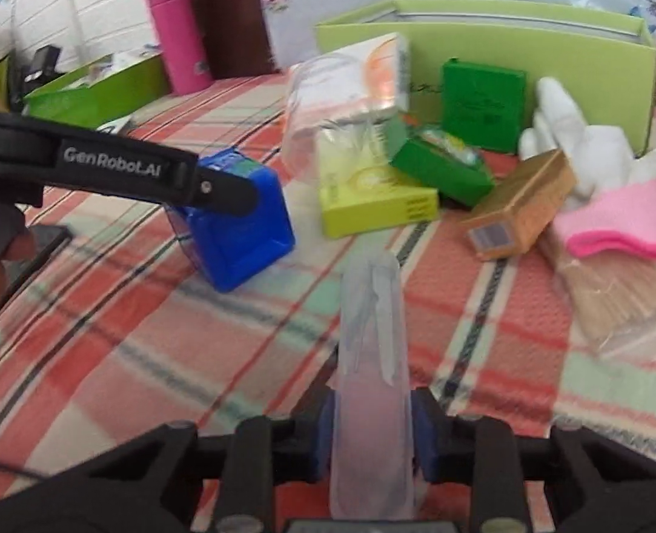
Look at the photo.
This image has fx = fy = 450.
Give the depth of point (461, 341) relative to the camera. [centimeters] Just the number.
18.5
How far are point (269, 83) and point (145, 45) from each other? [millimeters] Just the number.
351
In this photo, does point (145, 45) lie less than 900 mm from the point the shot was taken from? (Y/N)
Y
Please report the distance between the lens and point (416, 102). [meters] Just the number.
0.348
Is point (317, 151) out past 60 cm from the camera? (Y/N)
N
